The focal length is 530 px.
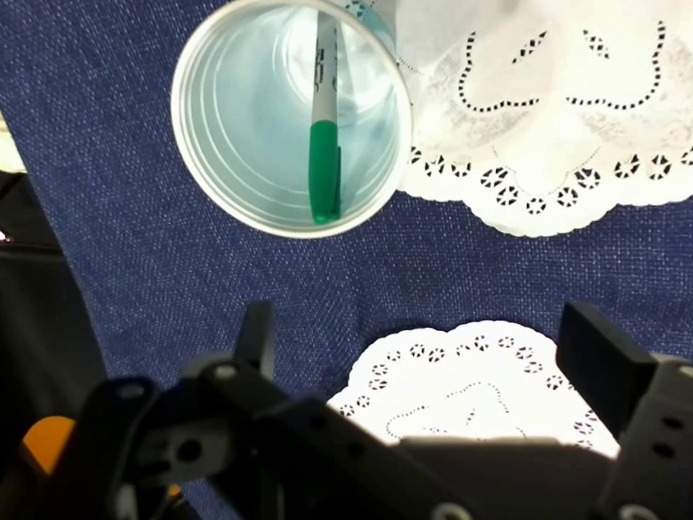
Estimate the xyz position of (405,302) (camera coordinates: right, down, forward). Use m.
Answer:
(0.043, 0.032, 0.393)

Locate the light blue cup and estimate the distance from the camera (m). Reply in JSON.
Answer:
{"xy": [242, 145], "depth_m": 0.243}

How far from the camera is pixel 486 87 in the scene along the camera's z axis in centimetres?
30.1

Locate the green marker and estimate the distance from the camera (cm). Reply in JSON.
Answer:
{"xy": [325, 119], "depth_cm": 24.6}

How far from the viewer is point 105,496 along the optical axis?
0.079 m

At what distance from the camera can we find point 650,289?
35.2cm

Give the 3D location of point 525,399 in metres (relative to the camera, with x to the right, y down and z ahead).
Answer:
(0.139, 0.109, 0.422)

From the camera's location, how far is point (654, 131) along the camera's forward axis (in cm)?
30.0

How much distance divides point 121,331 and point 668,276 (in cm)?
41.1

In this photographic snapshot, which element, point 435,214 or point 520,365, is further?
point 520,365

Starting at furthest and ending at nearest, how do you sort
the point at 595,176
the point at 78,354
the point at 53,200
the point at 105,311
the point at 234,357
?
1. the point at 78,354
2. the point at 105,311
3. the point at 53,200
4. the point at 595,176
5. the point at 234,357

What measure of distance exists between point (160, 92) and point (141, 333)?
0.216 meters

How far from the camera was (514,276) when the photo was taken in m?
0.366

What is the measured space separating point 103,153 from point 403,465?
346mm

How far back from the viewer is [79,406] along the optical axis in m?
0.955

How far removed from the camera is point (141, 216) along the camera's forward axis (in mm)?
382

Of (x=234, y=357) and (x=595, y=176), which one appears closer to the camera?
(x=234, y=357)

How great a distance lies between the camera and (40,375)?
0.922 meters

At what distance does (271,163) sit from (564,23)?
0.167m
